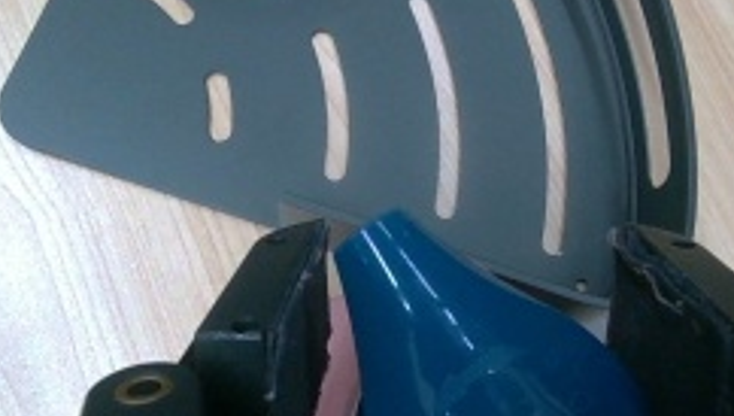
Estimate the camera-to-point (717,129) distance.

Around 25.4 centimeters

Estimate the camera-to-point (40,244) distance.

Around 21.7 centimeters

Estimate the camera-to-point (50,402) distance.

Around 20.5 centimeters

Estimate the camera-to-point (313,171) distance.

Around 23.2 centimeters

